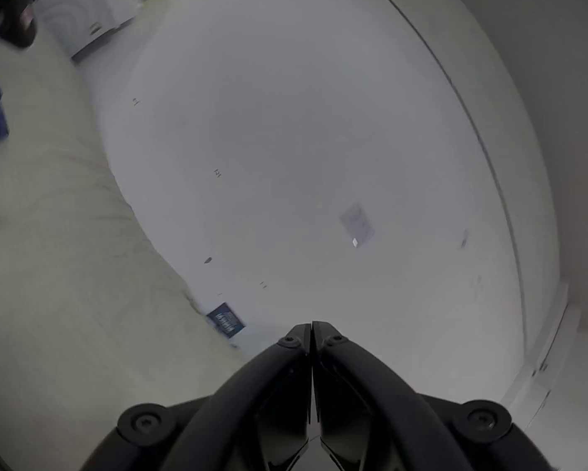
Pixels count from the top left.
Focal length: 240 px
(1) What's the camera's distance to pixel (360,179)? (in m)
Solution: Approximately 1.37 m.
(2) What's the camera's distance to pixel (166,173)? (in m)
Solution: Approximately 1.08 m.
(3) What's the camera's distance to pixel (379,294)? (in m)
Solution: Approximately 1.43 m.
